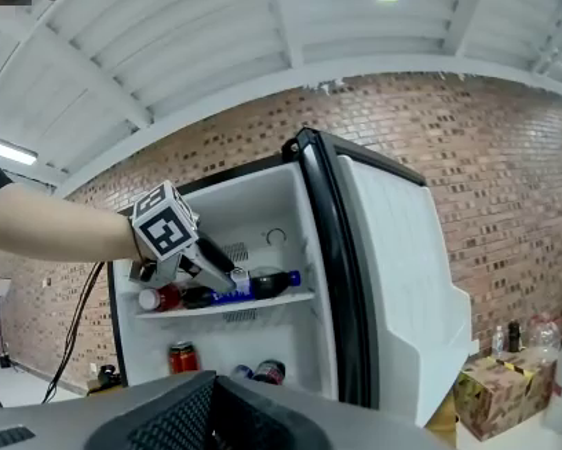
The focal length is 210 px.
<question>How much further away from here is the spot at 61,174 than the red can seen at 182,358?</question>
<answer>1.50 m.</answer>
<question>Looking at this photo, what's the depth of the spot at 307,373?</question>
<answer>0.48 m.</answer>
<question>How far does the camera sit from the spot at 54,291?</question>
<answer>1.67 m.</answer>
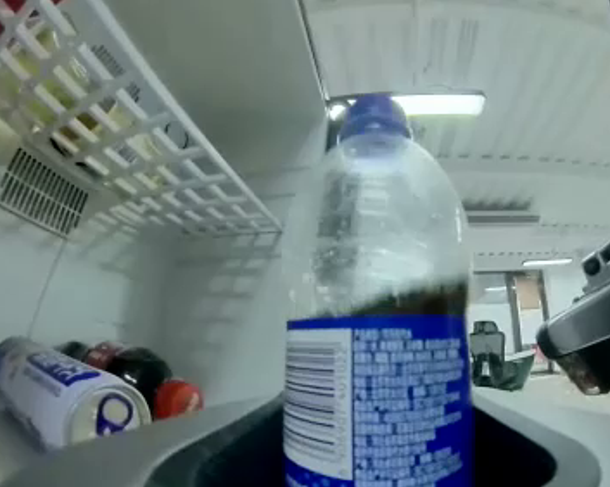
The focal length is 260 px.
<question>Looking at this photo, what's the depth of the spot at 455,102?</question>
<answer>1.69 m.</answer>
<question>How far does the camera sit from the spot at 425,49?</question>
<answer>1.70 m.</answer>
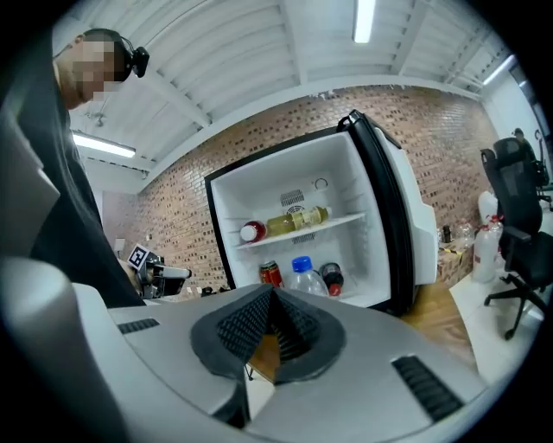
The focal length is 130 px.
<question>Looking at this photo, what's the depth of the spot at 322,103?</question>
<answer>1.27 m.</answer>
<question>How far does the camera sit from the spot at 363,233?</question>
<answer>0.39 m.</answer>
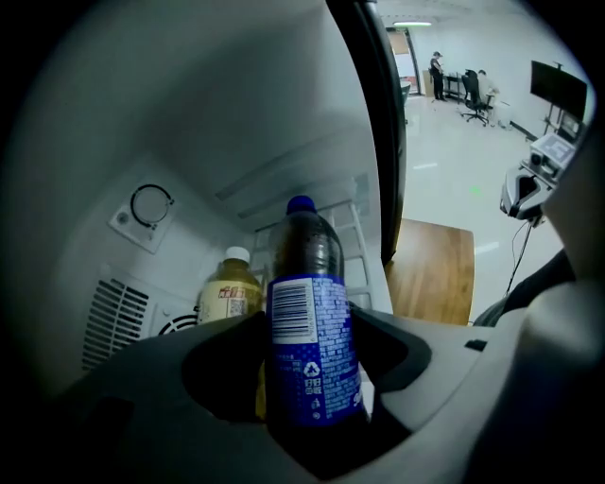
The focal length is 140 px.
<question>Looking at this photo, what's the depth of the dark drink bottle seen at 307,339?</question>
<answer>0.06 m.</answer>
<question>How far does the camera sit from the spot at 337,183?</question>
<answer>0.16 m.</answer>
